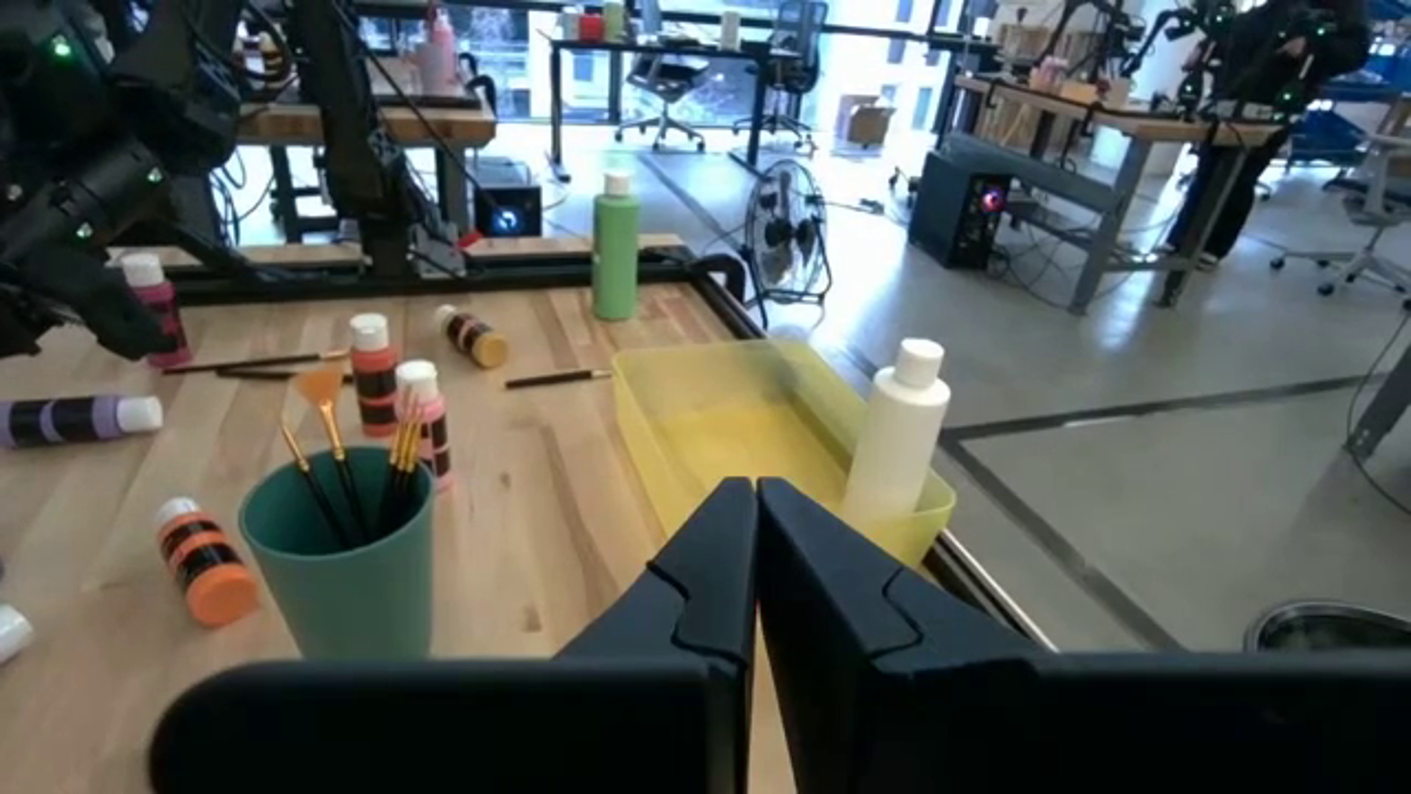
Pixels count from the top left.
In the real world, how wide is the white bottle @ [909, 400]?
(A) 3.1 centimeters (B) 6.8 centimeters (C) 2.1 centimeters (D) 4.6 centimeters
D
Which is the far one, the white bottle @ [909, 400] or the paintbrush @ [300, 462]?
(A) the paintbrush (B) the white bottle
B
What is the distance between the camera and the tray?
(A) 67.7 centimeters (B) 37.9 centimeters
A
